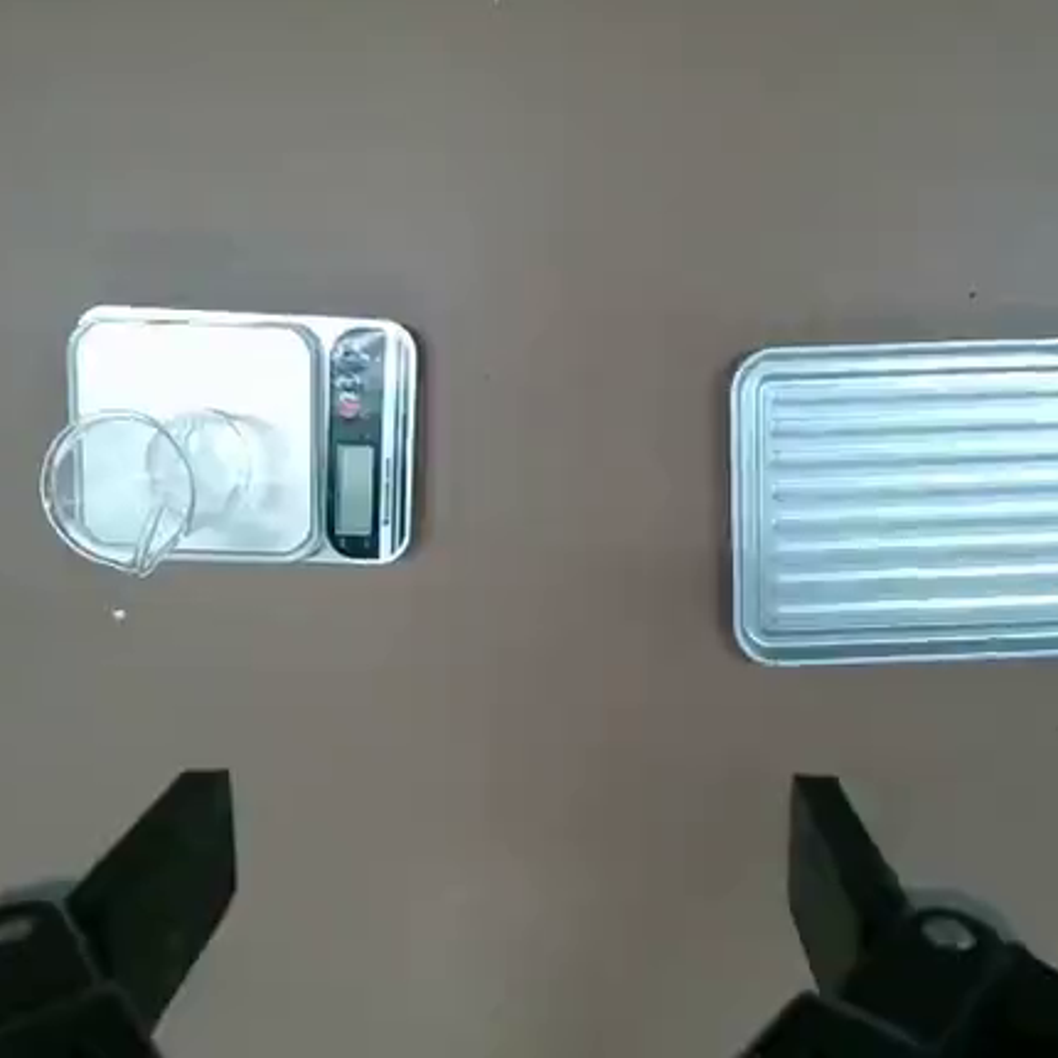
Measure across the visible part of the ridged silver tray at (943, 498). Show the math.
True size: about 19.8 cm
Edges: (938, 343), (946, 658)
Size in pixels = sqrt((946 - 938)^2 + (658 - 343)^2) = 315 px
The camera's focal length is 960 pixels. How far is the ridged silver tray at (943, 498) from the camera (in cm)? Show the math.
Distance from the camera = focal length * true size / size in pixels = 960 * 19.8 / 315 = 60.3 cm
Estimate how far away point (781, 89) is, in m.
0.567
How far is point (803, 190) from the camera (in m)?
0.575
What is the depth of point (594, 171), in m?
0.573
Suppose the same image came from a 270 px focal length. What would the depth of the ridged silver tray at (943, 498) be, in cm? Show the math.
Distance from the camera = focal length * true size / size in pixels = 270 * 19.8 / 315 = 17.0 cm
